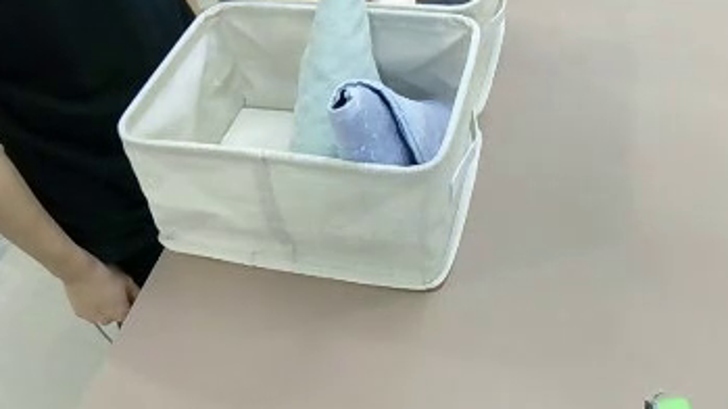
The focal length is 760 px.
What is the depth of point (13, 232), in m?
0.804
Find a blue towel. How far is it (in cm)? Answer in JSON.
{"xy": [389, 128], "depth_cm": 57.0}
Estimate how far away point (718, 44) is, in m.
0.846
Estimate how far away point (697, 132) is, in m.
0.745
